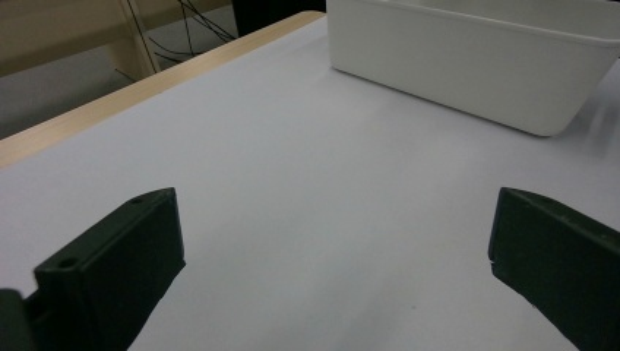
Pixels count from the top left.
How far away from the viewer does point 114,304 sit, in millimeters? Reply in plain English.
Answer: Looks like 62 mm.
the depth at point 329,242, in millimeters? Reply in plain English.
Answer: 226 mm, roughly.
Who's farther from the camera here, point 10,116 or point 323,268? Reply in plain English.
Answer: Point 10,116 is further.
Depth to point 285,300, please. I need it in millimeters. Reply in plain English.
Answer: That's 195 mm.
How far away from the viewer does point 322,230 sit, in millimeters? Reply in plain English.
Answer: I'd estimate 234 mm.
